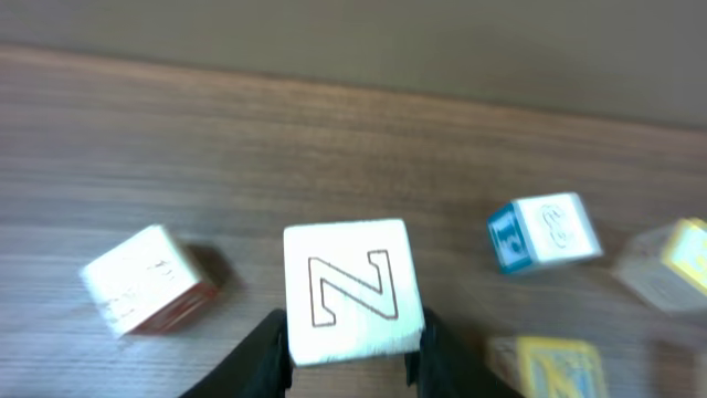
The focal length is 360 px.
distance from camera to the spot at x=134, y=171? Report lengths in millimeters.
Approx. 180 mm.
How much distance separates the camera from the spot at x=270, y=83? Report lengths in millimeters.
Approx. 208 mm.
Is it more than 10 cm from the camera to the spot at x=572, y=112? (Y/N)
Y.
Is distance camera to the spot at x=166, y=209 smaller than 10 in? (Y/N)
Y.
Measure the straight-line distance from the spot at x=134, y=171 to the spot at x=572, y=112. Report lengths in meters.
Approx. 0.253 m.
